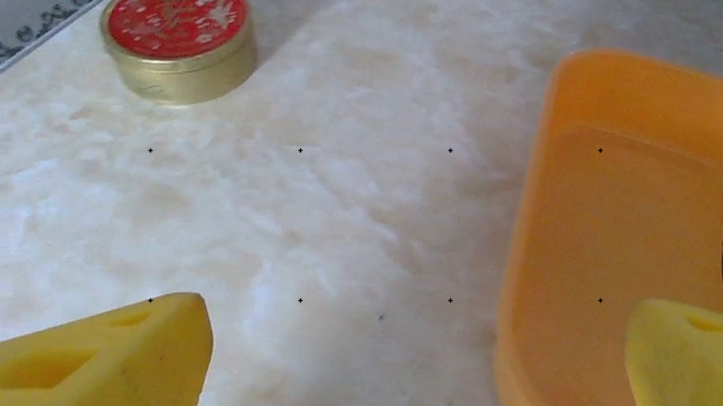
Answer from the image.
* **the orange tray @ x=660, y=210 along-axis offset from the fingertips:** 20.8 cm
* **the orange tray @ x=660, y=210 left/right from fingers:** 15.6 cm to the right
